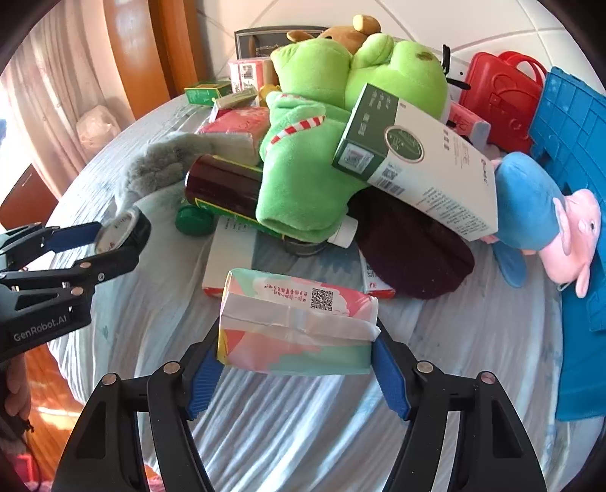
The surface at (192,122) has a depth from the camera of 366 millimetres.
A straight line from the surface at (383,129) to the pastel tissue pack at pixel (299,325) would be 122 millimetres long.
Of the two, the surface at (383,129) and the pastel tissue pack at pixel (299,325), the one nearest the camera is the pastel tissue pack at pixel (299,325).
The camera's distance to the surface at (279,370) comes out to 91 millimetres.
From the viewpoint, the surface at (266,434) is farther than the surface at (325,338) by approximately 31 millimetres.
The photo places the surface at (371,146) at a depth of 120 millimetres.
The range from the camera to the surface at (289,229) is 157 millimetres.
